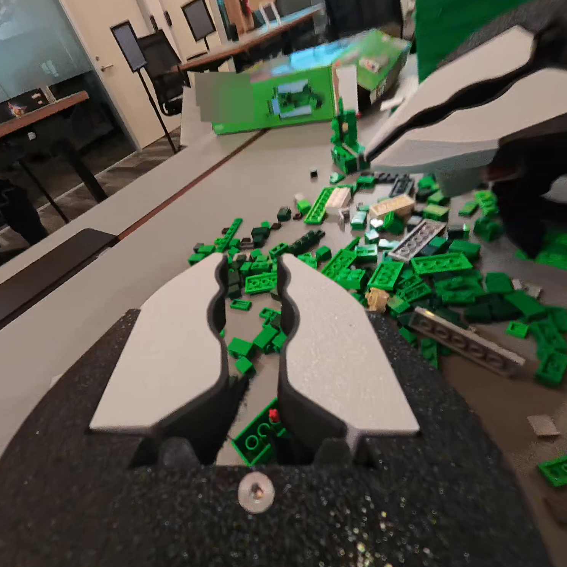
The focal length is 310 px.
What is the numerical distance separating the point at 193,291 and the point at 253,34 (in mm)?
3080

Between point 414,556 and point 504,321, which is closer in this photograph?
point 414,556

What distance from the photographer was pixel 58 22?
281.6 cm

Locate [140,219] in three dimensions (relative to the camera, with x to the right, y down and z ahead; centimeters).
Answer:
(-20.3, -8.9, 40.7)

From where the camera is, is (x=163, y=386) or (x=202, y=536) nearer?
(x=202, y=536)

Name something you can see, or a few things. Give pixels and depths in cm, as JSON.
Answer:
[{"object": "box", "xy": [283, 99], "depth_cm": 51.2}, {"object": "grey table", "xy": [144, 190], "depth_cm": 48.4}]

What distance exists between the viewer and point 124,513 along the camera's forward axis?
45mm

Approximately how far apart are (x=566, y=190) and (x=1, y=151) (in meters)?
1.71

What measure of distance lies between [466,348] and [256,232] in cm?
19.4

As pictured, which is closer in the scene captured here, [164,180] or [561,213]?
[561,213]

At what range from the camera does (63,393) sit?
0.07 metres

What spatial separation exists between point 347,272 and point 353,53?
449mm

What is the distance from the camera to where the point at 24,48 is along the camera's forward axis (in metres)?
2.66

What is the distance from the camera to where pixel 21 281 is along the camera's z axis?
353 mm

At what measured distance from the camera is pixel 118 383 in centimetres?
6.8

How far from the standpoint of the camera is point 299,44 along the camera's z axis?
12.333 feet

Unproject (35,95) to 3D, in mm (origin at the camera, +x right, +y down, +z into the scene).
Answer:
(-1209, -911, 1350)

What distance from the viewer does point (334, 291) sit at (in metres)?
0.11
